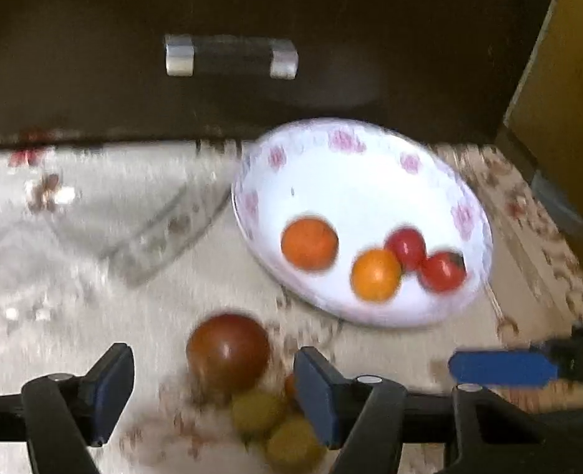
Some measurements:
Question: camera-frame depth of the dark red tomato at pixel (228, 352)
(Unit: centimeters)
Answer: About 21.6 centimeters.

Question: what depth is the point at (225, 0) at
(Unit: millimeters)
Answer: The depth is 278 millimeters.

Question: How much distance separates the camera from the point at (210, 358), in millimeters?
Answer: 216 millimeters.

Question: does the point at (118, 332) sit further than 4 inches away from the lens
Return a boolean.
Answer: True

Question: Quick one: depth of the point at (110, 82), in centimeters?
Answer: 29.8 centimeters from the camera.

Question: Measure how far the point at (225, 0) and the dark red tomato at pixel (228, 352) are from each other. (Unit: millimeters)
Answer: The distance is about 221 millimeters.

